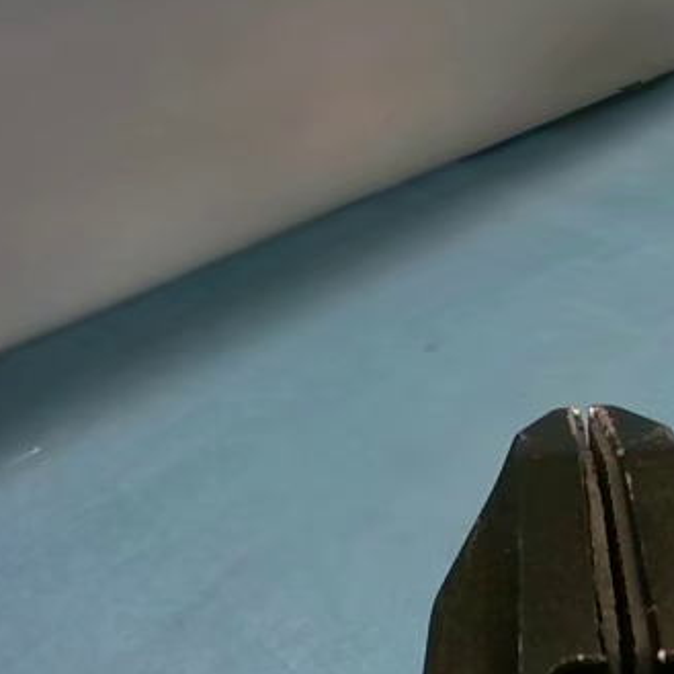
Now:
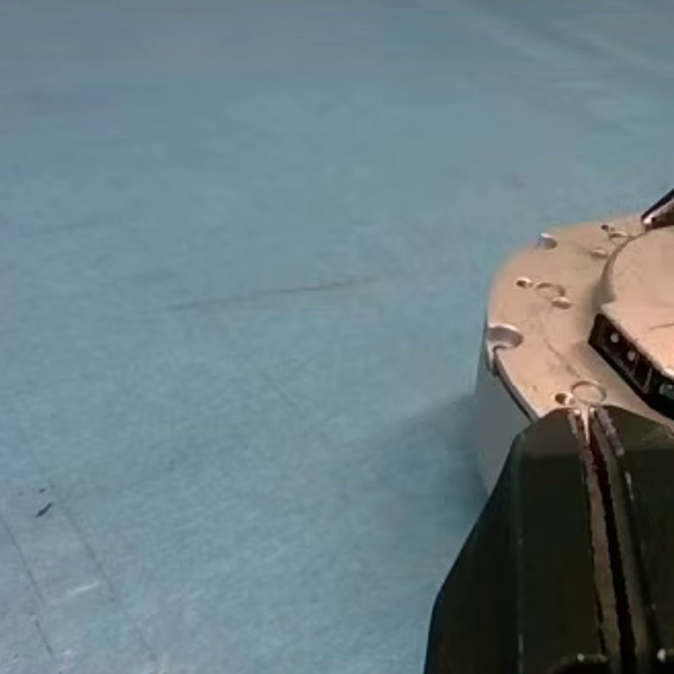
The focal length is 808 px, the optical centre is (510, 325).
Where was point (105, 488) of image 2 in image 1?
out of view
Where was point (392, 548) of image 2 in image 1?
out of view
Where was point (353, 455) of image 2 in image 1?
out of view
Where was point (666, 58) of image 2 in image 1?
out of view
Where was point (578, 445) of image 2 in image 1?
on the gripper
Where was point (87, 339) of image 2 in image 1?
out of view
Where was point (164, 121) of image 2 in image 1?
hidden
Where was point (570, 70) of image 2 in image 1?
out of view
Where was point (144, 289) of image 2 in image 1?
out of view
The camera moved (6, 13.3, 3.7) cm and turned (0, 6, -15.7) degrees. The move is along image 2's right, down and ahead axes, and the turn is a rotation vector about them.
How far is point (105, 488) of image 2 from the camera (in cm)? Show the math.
Same point in image 1: out of view, so can't triangulate
Depth by eye ≈ 14.0 cm
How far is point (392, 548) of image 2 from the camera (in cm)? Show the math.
Same point in image 1: out of view, so can't triangulate
Depth by eye ≈ 14.2 cm
